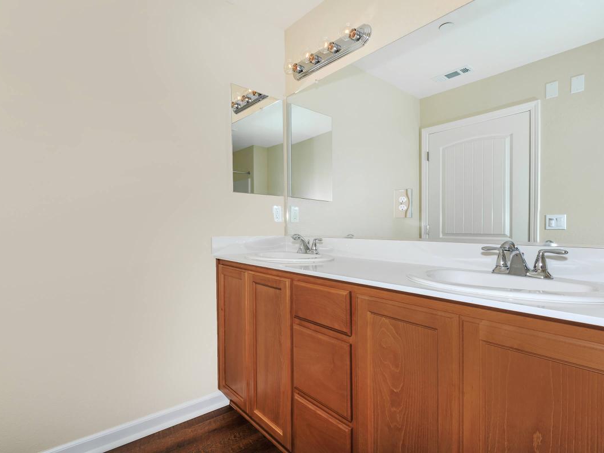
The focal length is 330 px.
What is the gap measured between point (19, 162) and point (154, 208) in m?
0.57

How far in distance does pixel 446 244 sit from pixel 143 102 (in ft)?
5.25

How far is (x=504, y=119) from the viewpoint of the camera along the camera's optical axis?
4.13 feet

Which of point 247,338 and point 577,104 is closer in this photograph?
point 577,104

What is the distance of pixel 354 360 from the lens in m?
1.11

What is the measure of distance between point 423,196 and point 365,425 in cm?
95

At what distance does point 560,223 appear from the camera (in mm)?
1157

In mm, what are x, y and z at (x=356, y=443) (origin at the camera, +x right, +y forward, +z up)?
(179, 1102, -724)

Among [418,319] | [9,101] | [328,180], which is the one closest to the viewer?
[418,319]

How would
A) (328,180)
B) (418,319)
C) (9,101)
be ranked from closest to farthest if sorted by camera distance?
(418,319)
(9,101)
(328,180)

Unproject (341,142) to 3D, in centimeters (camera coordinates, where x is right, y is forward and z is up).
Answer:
(23, 193, 49)

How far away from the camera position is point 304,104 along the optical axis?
2.17 metres

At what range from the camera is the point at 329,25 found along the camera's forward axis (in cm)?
196

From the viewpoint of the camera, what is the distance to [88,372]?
4.81 feet

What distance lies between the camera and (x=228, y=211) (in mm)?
1954

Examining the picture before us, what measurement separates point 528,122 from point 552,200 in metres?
0.29

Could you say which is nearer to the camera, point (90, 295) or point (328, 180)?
point (90, 295)

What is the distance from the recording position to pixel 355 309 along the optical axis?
1111mm

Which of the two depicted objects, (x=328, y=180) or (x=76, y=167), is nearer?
(x=76, y=167)

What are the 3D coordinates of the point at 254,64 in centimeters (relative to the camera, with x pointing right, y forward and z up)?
(-31, 211, 105)

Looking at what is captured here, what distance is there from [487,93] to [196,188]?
1.44m

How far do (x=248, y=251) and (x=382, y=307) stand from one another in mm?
1182

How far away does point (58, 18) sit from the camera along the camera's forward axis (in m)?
1.40
